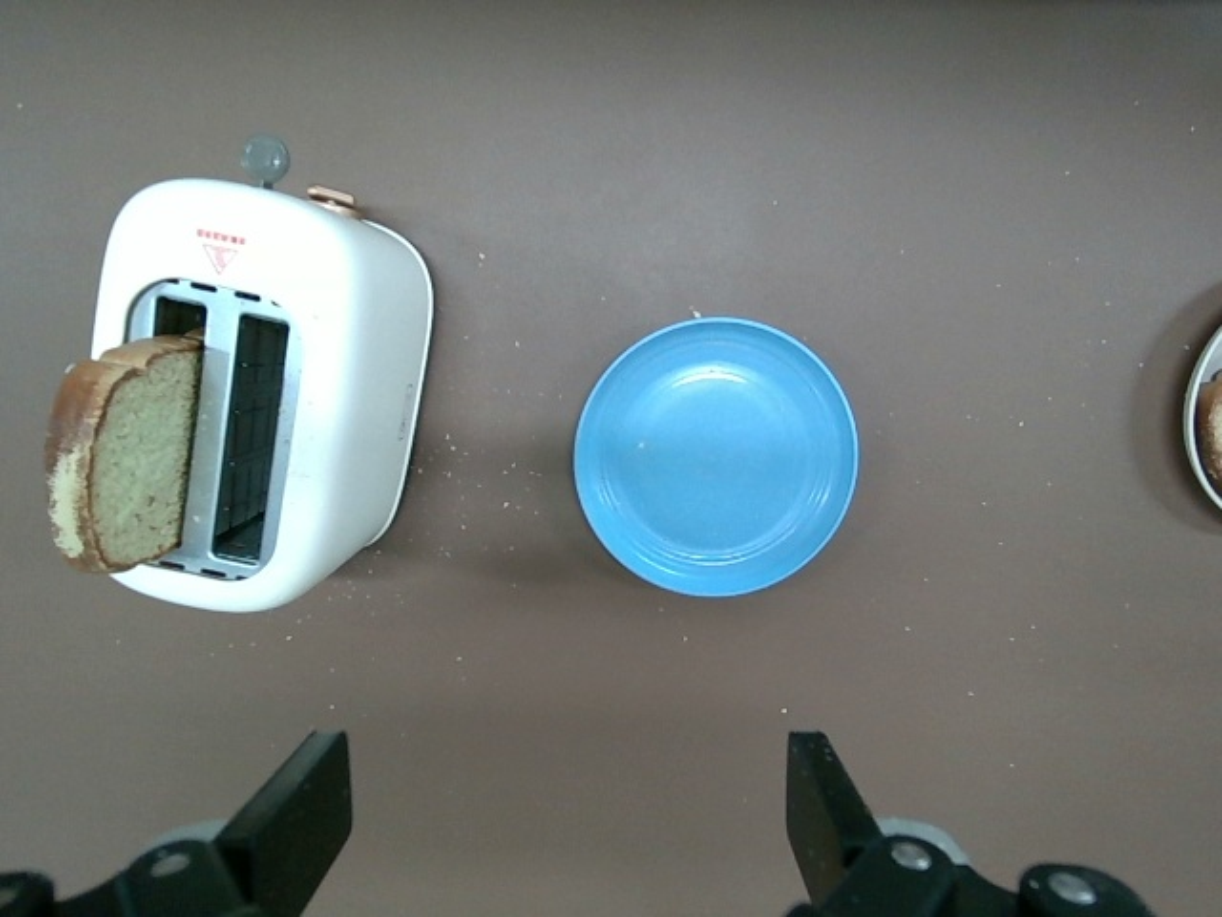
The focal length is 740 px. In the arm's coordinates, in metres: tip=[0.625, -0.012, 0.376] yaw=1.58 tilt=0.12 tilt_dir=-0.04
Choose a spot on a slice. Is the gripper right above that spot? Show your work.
Slice: pixel (121, 430)
Where the gripper would land: (606, 446)
Gap right in the image ≈ -0.207 m
Gap up in the image ≈ 0.047 m
Image right, in the arm's axes = (cos(yaw), sin(yaw)) = (cos(1.58), sin(1.58)) = (-0.009, 1.000)
Image up, in the arm's axes = (-sin(yaw), cos(yaw)) = (-1.000, -0.009)
Move = gap right · image right + gap up · image up = -0.207 · (-0.009, 1.000) + 0.047 · (-1.000, -0.009) = (-0.045, -0.207) m
Target = tip + move = (0.625, -0.012) + (-0.045, -0.207) = (0.580, -0.219) m
Length of the move = √((-0.045)² + (-0.207)²) = 0.212 m
Lined up (within 0.02 m)? 0.212 ≥ 0.02, so no
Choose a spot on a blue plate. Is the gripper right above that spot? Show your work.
Blue plate: pixel (715, 459)
Where the gripper would land: (606, 446)
Gap right in the image ≈ 0.078 m
Gap up in the image ≈ -0.012 m
Image right, in the arm's axes = (cos(yaw), sin(yaw)) = (cos(1.58), sin(1.58)) = (-0.009, 1.000)
Image up, in the arm's axes = (-sin(yaw), cos(yaw)) = (-1.000, -0.009)
Move = gap right · image right + gap up · image up = 0.078 · (-0.009, 1.000) + (-0.012) · (-1.000, -0.009) = (0.011, 0.078) m
Target = tip + move = (0.625, -0.012) + (0.011, 0.078) = (0.636, 0.066) m
Length of the move = √(0.011² + 0.078²) = 0.079 m
Lined up (within 0.02 m)? 0.079 ≥ 0.02, so no
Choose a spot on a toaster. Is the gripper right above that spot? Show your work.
Toaster: pixel (308, 297)
Where the gripper would land: (606, 446)
Gap right in the image ≈ -0.141 m
Gap up in the image ≈ 0.103 m
Image right, in the arm's axes = (cos(yaw), sin(yaw)) = (cos(1.58), sin(1.58)) = (-0.009, 1.000)
Image up, in the arm's axes = (-sin(yaw), cos(yaw)) = (-1.000, -0.009)
Move = gap right · image right + gap up · image up = -0.141 · (-0.009, 1.000) + 0.103 · (-1.000, -0.009) = (-0.102, -0.142) m
Target = tip + move = (0.625, -0.012) + (-0.102, -0.142) = (0.523, -0.154) m
Length of the move = √((-0.102)² + (-0.142)²) = 0.175 m
Lined up (within 0.02 m)? 0.175 ≥ 0.02, so no
